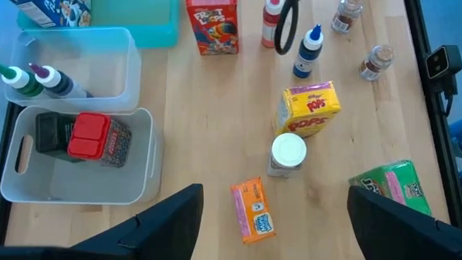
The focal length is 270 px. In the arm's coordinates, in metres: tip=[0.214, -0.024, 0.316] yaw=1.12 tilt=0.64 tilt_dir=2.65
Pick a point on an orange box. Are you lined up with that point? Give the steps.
Orange box: pixel (253, 217)
Spot straight below the gripper: (255, 218)
Gap right in the image ≈ -0.002 m
Gap up in the image ≈ 0.001 m
Image right, in the arm's axes = (cos(yaw), sin(yaw)) = (cos(1.12), sin(1.12)) = (0.436, 0.900)
Image up, in the arm's axes = (-sin(yaw), cos(yaw)) = (-0.900, 0.436)
Move = gap right · image right + gap up · image up = -0.002 · (0.436, 0.900) + 0.001 · (-0.900, 0.436) = (-0.002, -0.001) m
New position = tip + move = (0.214, -0.024) + (-0.002, -0.001) = (0.212, -0.025) m
Length of the move = √((-0.002)² + (-0.001)²) = 0.002 m
Lined up (within 0.02 m)? 0.002 < 0.02, so yes
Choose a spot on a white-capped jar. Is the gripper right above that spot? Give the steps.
White-capped jar: pixel (288, 151)
Spot straight below the gripper: (255, 218)
Gap right in the image ≈ 0.045 m
Gap up in the image ≈ 0.084 m
Image right, in the arm's axes = (cos(yaw), sin(yaw)) = (cos(1.12), sin(1.12)) = (0.436, 0.900)
Image up, in the arm's axes = (-sin(yaw), cos(yaw)) = (-0.900, 0.436)
Move = gap right · image right + gap up · image up = 0.045 · (0.436, 0.900) + 0.084 · (-0.900, 0.436) = (-0.056, 0.077) m
New position = tip + move = (0.214, -0.024) + (-0.056, 0.077) = (0.158, 0.053) m
Length of the move = √((-0.056)² + 0.077²) = 0.095 m
Lined up (within 0.02 m)? 0.095 ≥ 0.02, so no
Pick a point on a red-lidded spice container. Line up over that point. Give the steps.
Red-lidded spice container: pixel (102, 136)
Spot straight below the gripper: (255, 218)
Gap right in the image ≈ -0.211 m
Gap up in the image ≈ 0.113 m
Image right, in the arm's axes = (cos(yaw), sin(yaw)) = (cos(1.12), sin(1.12)) = (0.436, 0.900)
Image up, in the arm's axes = (-sin(yaw), cos(yaw)) = (-0.900, 0.436)
Move = gap right · image right + gap up · image up = -0.211 · (0.436, 0.900) + 0.113 · (-0.900, 0.436) = (-0.194, -0.141) m
New position = tip + move = (0.214, -0.024) + (-0.194, -0.141) = (0.020, -0.165) m
Length of the move = √((-0.194)² + (-0.141)²) = 0.240 m
Lined up before moving (within 0.02 m)? 0.240 ≥ 0.02, so no
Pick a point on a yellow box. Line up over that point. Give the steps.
Yellow box: pixel (308, 105)
Spot straight below the gripper: (255, 218)
Gap right in the image ≈ 0.069 m
Gap up in the image ≈ 0.139 m
Image right, in the arm's axes = (cos(yaw), sin(yaw)) = (cos(1.12), sin(1.12)) = (0.436, 0.900)
Image up, in the arm's axes = (-sin(yaw), cos(yaw)) = (-0.900, 0.436)
Move = gap right · image right + gap up · image up = 0.069 · (0.436, 0.900) + 0.139 · (-0.900, 0.436) = (-0.095, 0.123) m
New position = tip + move = (0.214, -0.024) + (-0.095, 0.123) = (0.119, 0.099) m
Length of the move = √((-0.095)² + 0.123²) = 0.155 m
Lined up before moving (within 0.02 m)? 0.155 ≥ 0.02, so no
